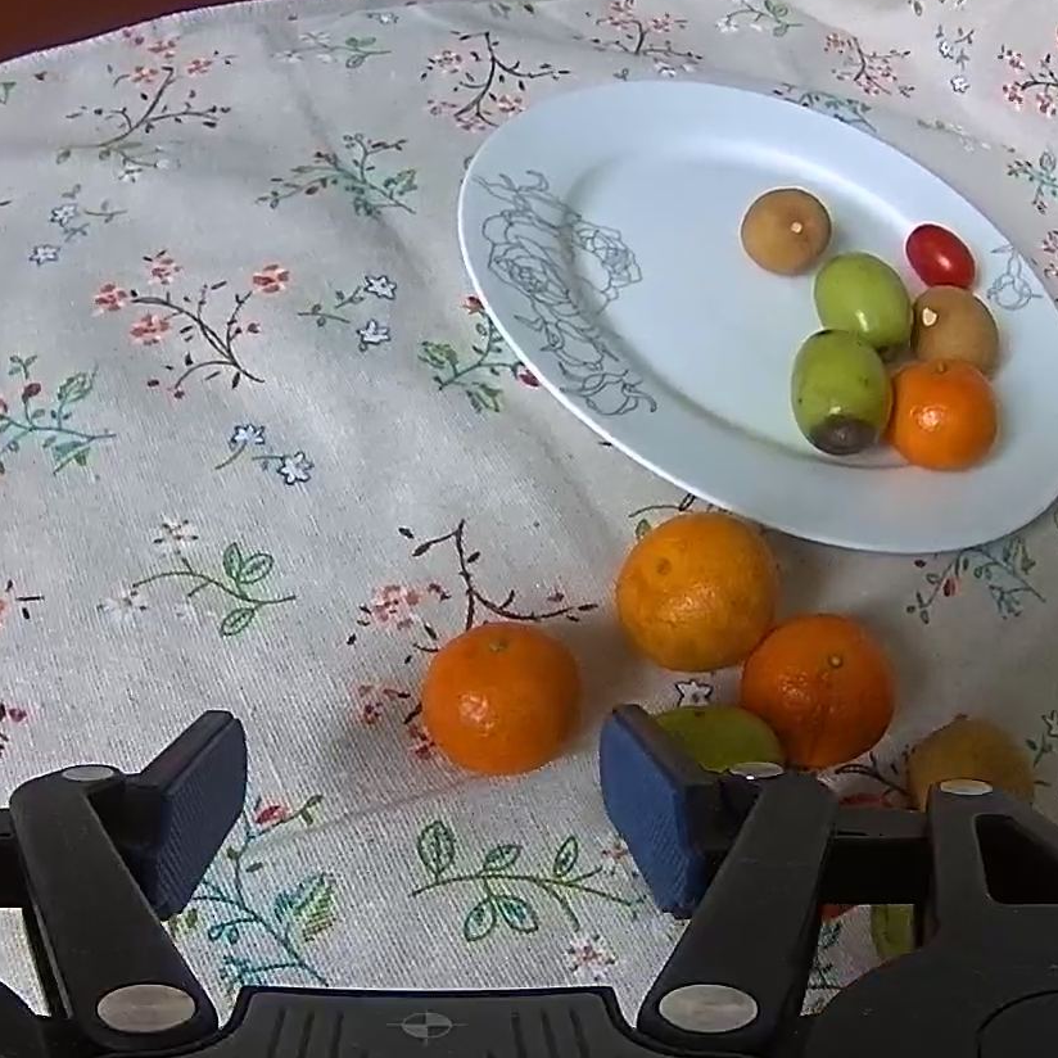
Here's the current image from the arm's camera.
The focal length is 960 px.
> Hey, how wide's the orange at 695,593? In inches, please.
approx. 1.3 inches
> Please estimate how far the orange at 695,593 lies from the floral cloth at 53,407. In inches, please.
approx. 6.3 inches
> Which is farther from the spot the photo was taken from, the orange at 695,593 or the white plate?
the white plate
